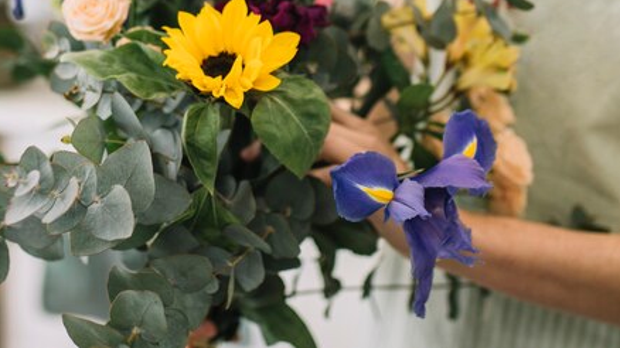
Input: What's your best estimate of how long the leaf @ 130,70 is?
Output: About 8.8 centimeters
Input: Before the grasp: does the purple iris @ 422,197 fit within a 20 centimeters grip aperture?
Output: Yes
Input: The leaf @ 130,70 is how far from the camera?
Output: About 93.5 centimeters
